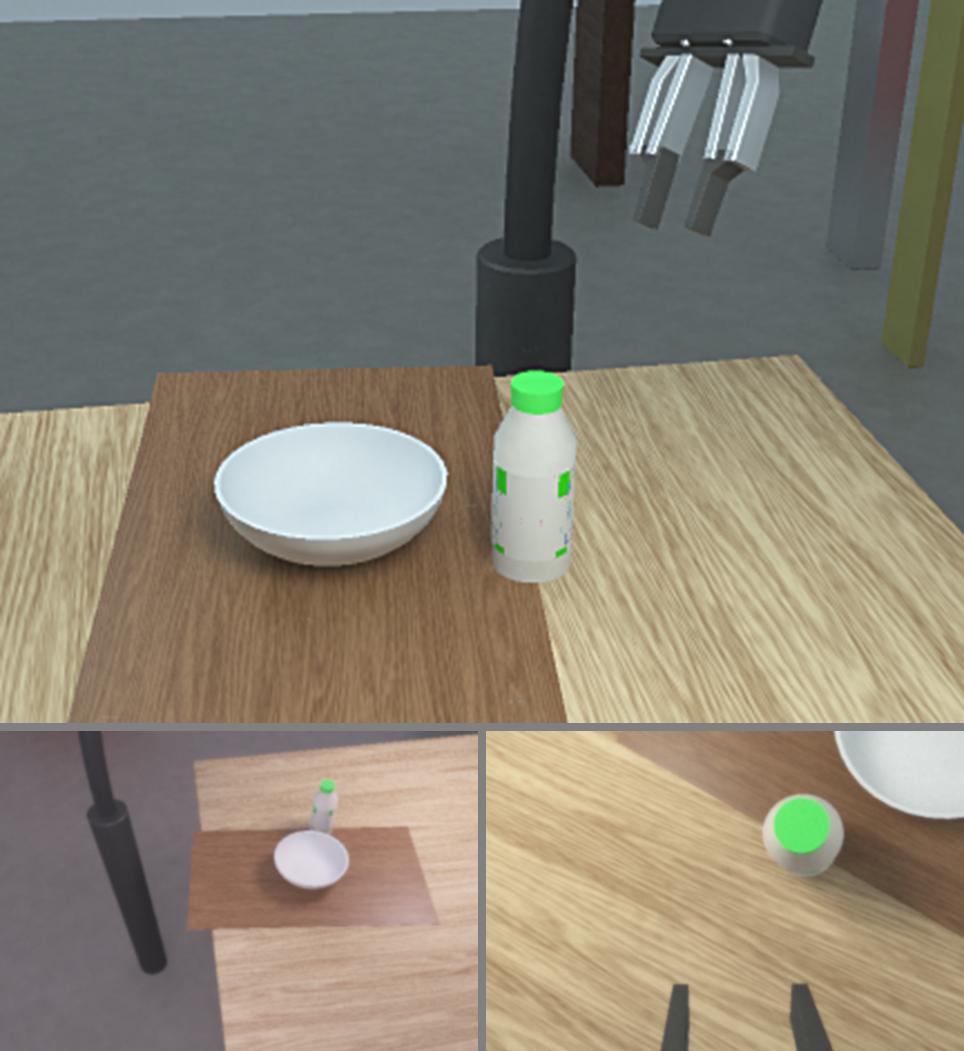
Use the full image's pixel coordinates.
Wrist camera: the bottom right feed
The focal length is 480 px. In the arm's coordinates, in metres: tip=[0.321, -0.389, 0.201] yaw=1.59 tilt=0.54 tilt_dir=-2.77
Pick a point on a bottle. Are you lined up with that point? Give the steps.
Bottle: pixel (802, 834)
Spot straight below the gripper: (778, 943)
Error right in the picture ≈ 0.024 m
Error up in the picture ≈ 0.071 m
Picture right, in the arm's axes = (cos(yaw), sin(yaw)) = (cos(1.59), sin(1.59)) = (-0.019, 1.000)
Picture up, in the arm's axes = (-sin(yaw), cos(yaw)) = (-1.000, -0.019)
Move = error right * picture right + error up * picture up = 0.024 * (-0.019, 1.000) + 0.071 * (-1.000, -0.019) = (-0.071, 0.023) m
New position = tip + move = (0.321, -0.389) + (-0.071, 0.023) = (0.250, -0.366) m
Length of the move = sqrt((-0.071)^2 + 0.023^2) = 0.075 m
Lined up (within 0.02 m)? 0.075 >= 0.02, so no
